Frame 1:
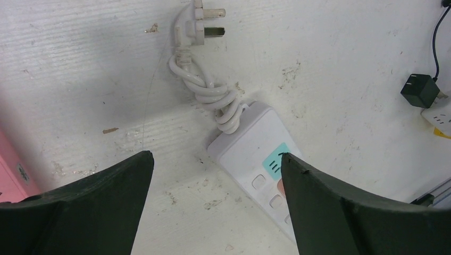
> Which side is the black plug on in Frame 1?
Right
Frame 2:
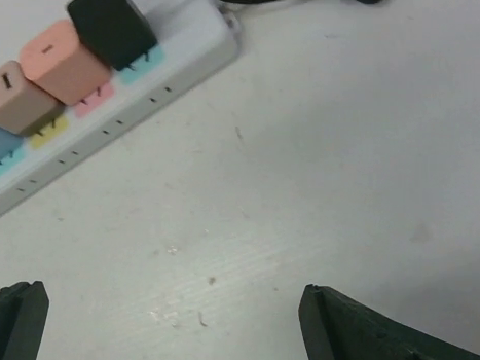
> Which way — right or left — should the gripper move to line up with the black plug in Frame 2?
Left
